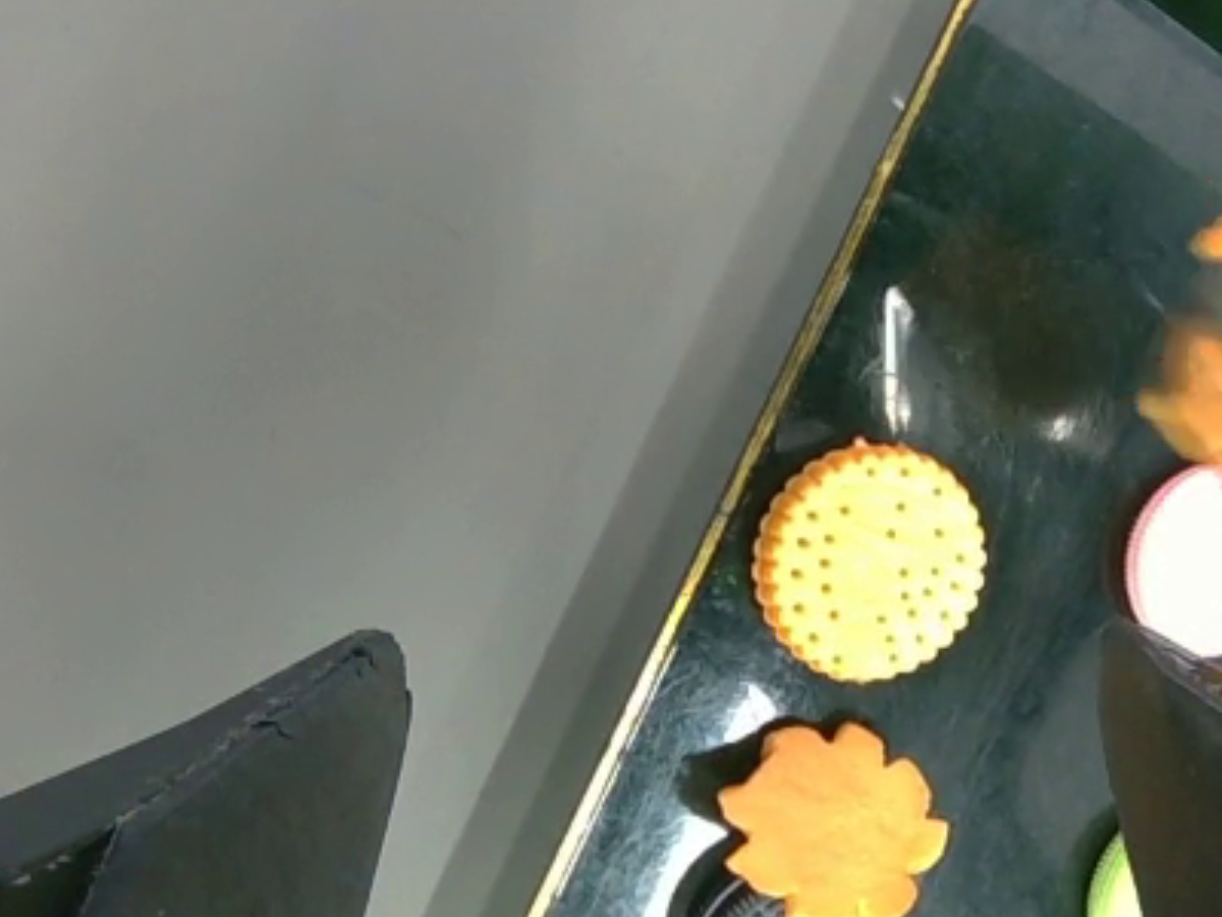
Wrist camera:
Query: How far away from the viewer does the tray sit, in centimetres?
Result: 25.5 centimetres
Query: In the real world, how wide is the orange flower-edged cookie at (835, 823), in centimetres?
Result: 3.9 centimetres
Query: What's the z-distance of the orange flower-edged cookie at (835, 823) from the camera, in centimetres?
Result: 23.6 centimetres
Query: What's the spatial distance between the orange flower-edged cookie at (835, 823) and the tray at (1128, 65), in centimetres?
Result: 17.1 centimetres
